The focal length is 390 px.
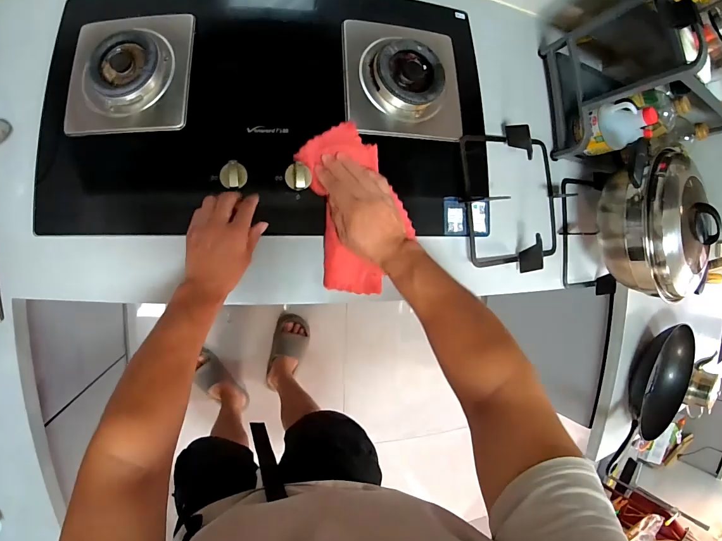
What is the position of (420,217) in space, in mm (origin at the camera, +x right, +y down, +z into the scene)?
(95, -83, 611)

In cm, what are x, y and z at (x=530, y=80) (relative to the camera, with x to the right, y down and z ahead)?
(35.8, -36.6, 66.3)

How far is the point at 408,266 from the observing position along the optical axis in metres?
0.499

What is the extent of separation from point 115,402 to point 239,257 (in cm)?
24.0

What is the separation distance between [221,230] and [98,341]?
0.895 meters

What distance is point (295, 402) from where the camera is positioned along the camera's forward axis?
1104 mm

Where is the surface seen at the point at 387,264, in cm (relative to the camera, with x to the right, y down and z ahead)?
(3.6, -0.8, 52.5)

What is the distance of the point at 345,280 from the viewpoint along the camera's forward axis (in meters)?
0.578

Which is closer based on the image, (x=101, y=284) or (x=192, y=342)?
(x=192, y=342)

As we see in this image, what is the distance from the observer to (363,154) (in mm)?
567

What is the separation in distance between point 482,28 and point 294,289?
0.922 meters

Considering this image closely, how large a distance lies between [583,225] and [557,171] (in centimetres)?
13.1

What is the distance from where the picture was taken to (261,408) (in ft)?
3.770

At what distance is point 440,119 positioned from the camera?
0.613 meters

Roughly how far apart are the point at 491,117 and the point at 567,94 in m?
0.205

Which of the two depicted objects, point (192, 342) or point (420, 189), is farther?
point (420, 189)

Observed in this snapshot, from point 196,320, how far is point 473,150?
19.79 inches

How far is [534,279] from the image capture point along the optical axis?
2.269ft

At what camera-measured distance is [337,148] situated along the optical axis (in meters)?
0.554

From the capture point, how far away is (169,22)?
1.483ft
